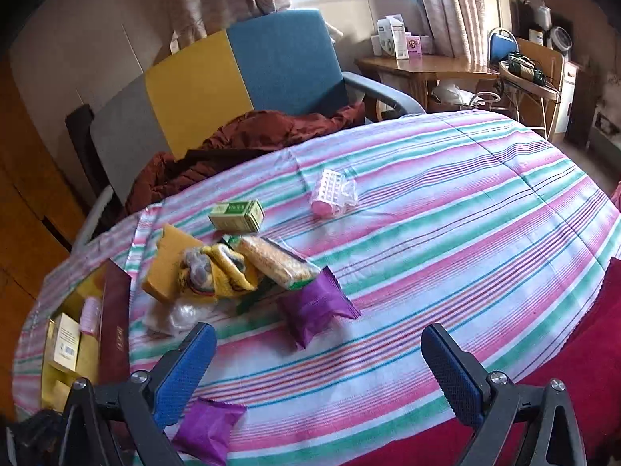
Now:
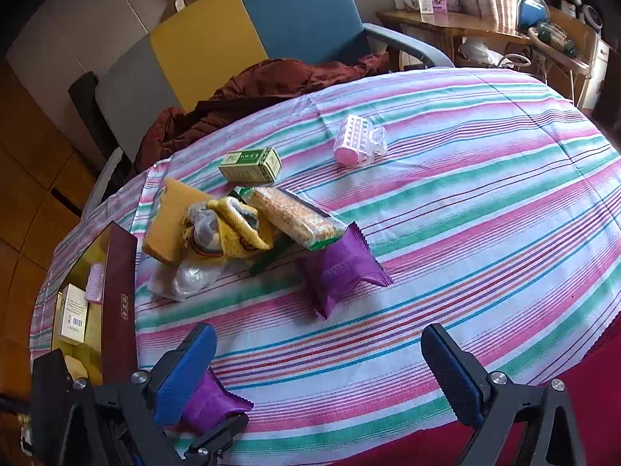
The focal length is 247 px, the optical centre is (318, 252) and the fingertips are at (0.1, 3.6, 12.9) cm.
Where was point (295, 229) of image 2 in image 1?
[276, 273]
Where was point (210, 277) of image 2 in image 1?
[202, 314]
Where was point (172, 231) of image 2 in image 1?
[169, 272]
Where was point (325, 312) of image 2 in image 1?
[303, 342]
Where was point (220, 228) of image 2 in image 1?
[213, 270]
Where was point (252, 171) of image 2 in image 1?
[239, 221]
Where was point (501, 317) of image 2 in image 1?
[462, 338]
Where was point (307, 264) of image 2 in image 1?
[286, 303]
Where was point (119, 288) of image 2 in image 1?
[114, 322]
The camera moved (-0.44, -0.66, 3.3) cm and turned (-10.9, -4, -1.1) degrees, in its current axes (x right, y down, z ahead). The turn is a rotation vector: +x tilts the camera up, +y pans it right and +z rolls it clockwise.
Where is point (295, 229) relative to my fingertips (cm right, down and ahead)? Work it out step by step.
Same point in image 1: (276, 273)
Lens distortion: small
With the camera's turn undone = (276, 273) rotated by (10.9, 4, 1.1) degrees = (294, 225)
Shift in y = 225 - 229 = -4 px, too small to triangulate
Estimated depth: about 18.8 cm
Right of the camera = (x - centre x) * depth / focal length = (295 - 318) * 18.8 / 247 = -1.8 cm
Down from the camera = (y - centre y) * depth / focal length = (229 - 252) * 18.8 / 247 = -1.8 cm
Offset = (right, down, depth) - fingertips = (-1.8, -1.8, 18.8) - (0.1, 3.6, 12.9) = (-1.9, -5.4, 5.9) cm
Between the fingers? no
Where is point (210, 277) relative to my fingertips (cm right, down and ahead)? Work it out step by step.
Same point in image 1: (202, 314)
Lens distortion: too large to triangulate
Estimated depth: about 21.1 cm
Right of the camera: about -9.9 cm
Down from the camera: about 2.3 cm
Offset = (right, down, depth) - fingertips = (-9.9, 2.3, 21.1) - (0.1, 3.6, 12.9) = (-10.0, -1.3, 8.2) cm
Between the fingers? no
